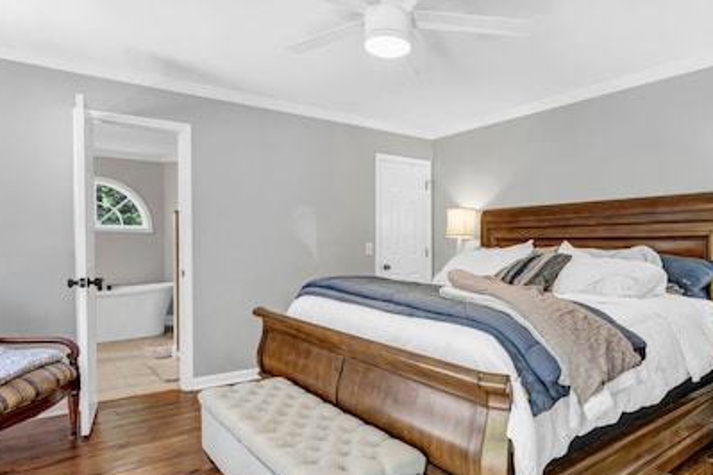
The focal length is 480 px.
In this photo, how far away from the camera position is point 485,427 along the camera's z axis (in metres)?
1.60

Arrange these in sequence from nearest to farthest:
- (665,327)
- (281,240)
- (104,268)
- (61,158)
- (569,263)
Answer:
1. (665,327)
2. (569,263)
3. (61,158)
4. (281,240)
5. (104,268)

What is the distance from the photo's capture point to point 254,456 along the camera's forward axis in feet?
6.65

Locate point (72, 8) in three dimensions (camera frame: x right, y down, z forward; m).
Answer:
(-1.52, -1.25, 2.91)

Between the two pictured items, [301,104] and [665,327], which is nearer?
[665,327]

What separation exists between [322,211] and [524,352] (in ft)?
10.8

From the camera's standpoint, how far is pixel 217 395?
98.0 inches

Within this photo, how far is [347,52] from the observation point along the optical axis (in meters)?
3.35

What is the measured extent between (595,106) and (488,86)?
0.88 m

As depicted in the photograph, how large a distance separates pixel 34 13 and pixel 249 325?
2618mm

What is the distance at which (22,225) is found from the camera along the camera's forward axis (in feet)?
11.8

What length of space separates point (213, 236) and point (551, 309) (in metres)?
3.05

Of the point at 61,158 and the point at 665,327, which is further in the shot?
the point at 61,158

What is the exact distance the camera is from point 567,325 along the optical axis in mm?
1855

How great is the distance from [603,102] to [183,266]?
3.67 m

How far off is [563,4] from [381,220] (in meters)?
2.93

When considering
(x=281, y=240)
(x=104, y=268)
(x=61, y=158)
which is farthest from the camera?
(x=104, y=268)

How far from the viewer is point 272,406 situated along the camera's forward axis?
232 cm

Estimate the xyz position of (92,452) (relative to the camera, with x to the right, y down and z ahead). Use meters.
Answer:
(-1.49, 1.24, 2.95)

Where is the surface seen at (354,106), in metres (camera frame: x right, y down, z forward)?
(0.02, -1.22, 4.60)

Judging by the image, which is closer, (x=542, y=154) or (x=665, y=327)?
(x=665, y=327)

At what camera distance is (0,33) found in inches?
131

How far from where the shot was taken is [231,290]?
4322 mm
